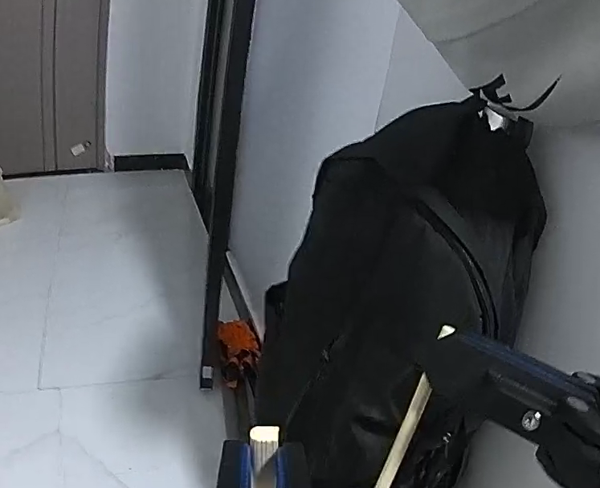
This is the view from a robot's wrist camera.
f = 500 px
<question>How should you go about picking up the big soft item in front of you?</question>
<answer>Grip a strap or fold firmly, then lift slowly.</answer>
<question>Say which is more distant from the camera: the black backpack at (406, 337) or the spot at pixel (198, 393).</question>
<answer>The spot at pixel (198, 393)</answer>
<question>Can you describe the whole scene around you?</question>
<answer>You are indoors, in a room with pale walls and a light tiled floor. Your gripper is in front of a bulky black item against the wall, and a crumpled orange and black item lies on the floor beside a dark frame. A brownish door stands in the background.</answer>
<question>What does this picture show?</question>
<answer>It shows a large black bag leaning in a corner beside a dark-framed doorway, with your gripper's fingers in front of it.</answer>
